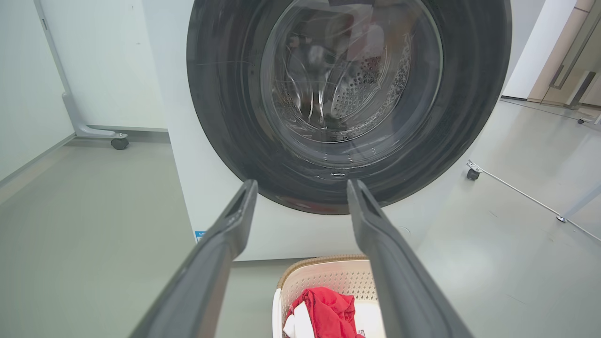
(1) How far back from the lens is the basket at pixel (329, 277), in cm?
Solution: 52.6 centimetres
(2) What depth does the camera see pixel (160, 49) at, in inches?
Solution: 12.6 inches
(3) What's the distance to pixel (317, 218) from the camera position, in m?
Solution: 0.547 metres
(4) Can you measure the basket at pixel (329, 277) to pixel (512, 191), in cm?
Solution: 113.0 centimetres
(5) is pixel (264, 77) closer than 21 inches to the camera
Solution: yep
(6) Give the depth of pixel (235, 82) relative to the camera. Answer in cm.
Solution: 34.8 centimetres
